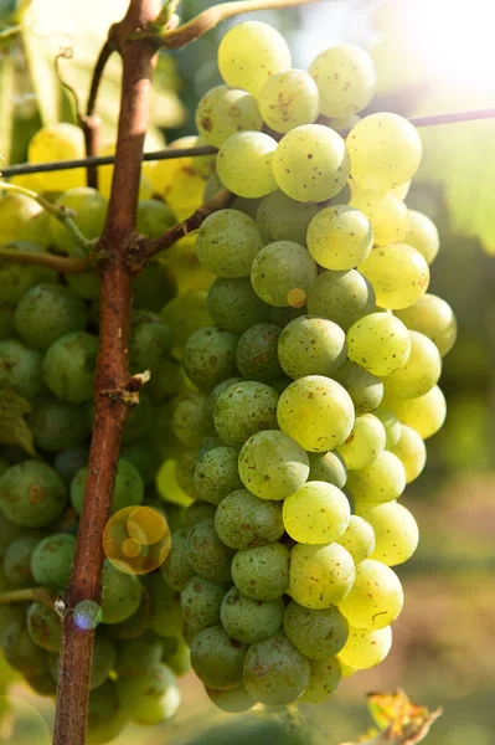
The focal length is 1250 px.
> Distance of the green grape at (383, 152) from camera < 600 mm?
Yes.
> What's the range from the camera to the point at (245, 201) in millimetres? Leave out the unit.
274
> Report the depth value at the grape bunch at (303, 379). Give it in millimetres. Leave out the unit.
243
> I need the actual distance from the green grape at (383, 152) to the grape bunch at (303, 379), not the on-screen one. Give it in millimetres. Leave out the unit.
52
